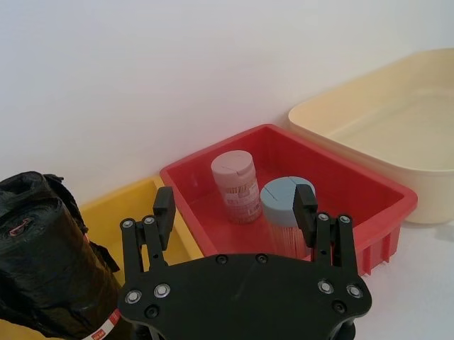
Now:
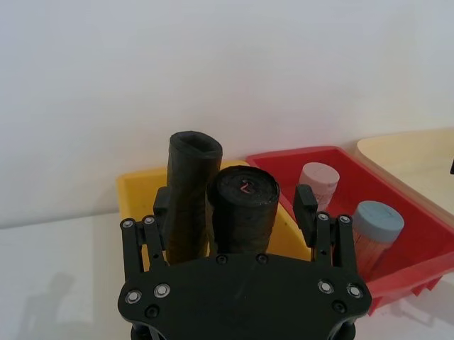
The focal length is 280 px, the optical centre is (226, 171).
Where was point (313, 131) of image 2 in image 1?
[227, 118]
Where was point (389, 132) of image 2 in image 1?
[327, 87]
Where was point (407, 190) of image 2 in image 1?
[338, 149]
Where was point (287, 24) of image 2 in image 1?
[125, 19]
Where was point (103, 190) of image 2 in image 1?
hidden
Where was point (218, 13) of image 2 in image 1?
[31, 36]
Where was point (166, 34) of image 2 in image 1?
out of view
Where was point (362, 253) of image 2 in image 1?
[283, 242]
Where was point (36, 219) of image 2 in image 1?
out of view
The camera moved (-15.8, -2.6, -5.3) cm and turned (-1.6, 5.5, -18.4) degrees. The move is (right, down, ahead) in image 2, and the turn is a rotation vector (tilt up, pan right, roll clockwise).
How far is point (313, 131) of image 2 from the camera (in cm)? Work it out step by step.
In image 1: (227, 118)
Lens distortion: small
With the camera's turn undone = (227, 118) rotated by (1.6, -5.5, 18.4) degrees = (219, 109)
Parallax in x = 219 - 313 = -94 px
Pixels from centre = 219 - 226 = -7 px
Depth = (focal length * move right - pixels from centre * move ahead) / parallax = (280 * (-15.8) - (-7) * (-5.3)) / (-94) = (-4424 - 37.1) / (-94) = -4461.1 / (-94) = 47.5 cm
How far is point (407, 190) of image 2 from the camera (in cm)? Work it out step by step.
In image 1: (338, 149)
Lens distortion: small
With the camera's turn undone = (338, 149) rotated by (1.6, -5.5, 18.4) degrees = (311, 173)
Parallax in x = 311 - 407 = -96 px
Pixels from centre = 311 - 226 = 85 px
Depth = (focal length * move right - pixels from centre * move ahead) / parallax = (280 * (-15.8) - 85 * (-5.3)) / (-96) = (-4424 - (-450.5)) / (-96) = -3973.5 / (-96) = 41.4 cm
